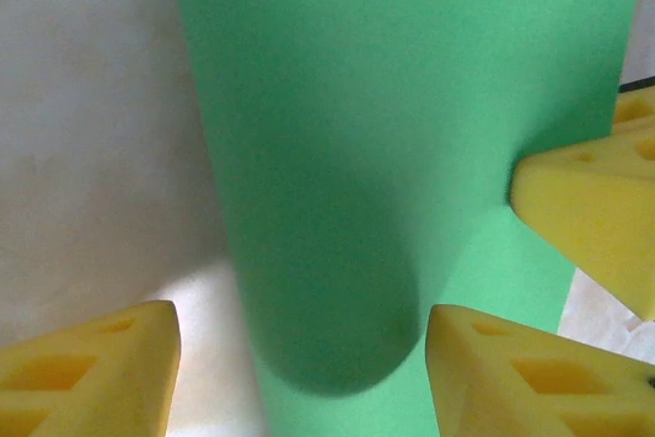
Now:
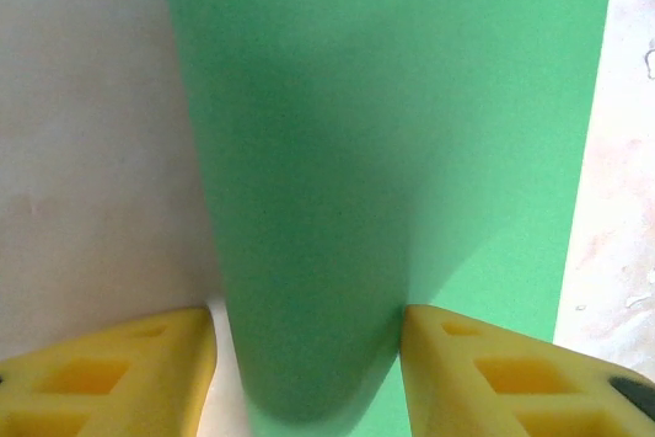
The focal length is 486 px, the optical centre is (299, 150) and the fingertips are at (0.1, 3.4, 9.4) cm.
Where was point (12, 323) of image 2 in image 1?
[16, 278]
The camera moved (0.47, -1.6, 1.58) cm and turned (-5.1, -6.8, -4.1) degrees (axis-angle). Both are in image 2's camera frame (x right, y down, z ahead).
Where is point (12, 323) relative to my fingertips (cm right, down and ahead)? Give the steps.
In image 1: (16, 278)
Lens distortion: small
Corrected for the turn = (16, 278) rotated by (5.1, 6.8, 4.1) degrees = (86, 210)
Parallax in y = 210 - 323 = -113 px
Pixels from centre = 210 - 150 = 60 px
Depth = (focal length * move down - pixels from centre * move ahead) / parallax = (486 * (-1.6) - 60 * 1.58) / (-113) = (-777.6 - 94.8) / (-113) = -872.4 / (-113) = 7.7 cm
Right of the camera = (x - centre x) * depth / focal length = (12 - 299) * 7.7 / 486 = -4.5 cm
Down from the camera = (y - centre y) * depth / focal length = (323 - 150) * 7.7 / 486 = 2.7 cm
From the fingertips = (right, down, depth) - fingertips = (-4.5, 2.7, 7.7) - (0.1, 3.4, 9.4) = (-4.6, -0.7, -1.7) cm
Between the fingers? maybe
